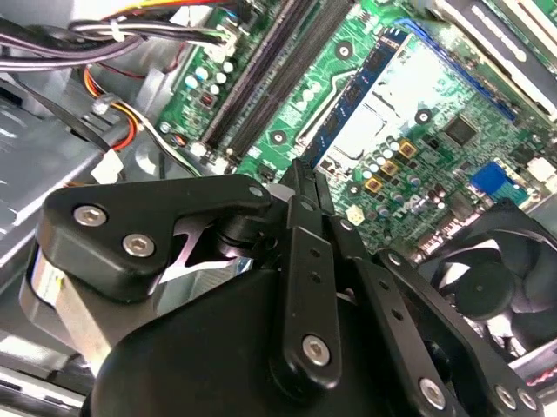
| the green motherboard seen at 452,103 distance from viewpoint (cm) | 24 |
| Euclidean the black fan seen at 487,278–the green motherboard seen at 452,103 (cm) | 12 |
| farther target (the black fan seen at 487,278, the point at 484,360) | black fan seen at 487,278 |
| the point at 356,168 camera depth (cm) | 27 |
| the point at 412,138 depth (cm) | 26 |
| straight-line distance the point at 421,212 to the point at 108,281 (cm) | 27 |
| the point at 421,212 depth (cm) | 29 |
| nearer of the point at 410,184 and the point at 108,281 | point at 108,281 |
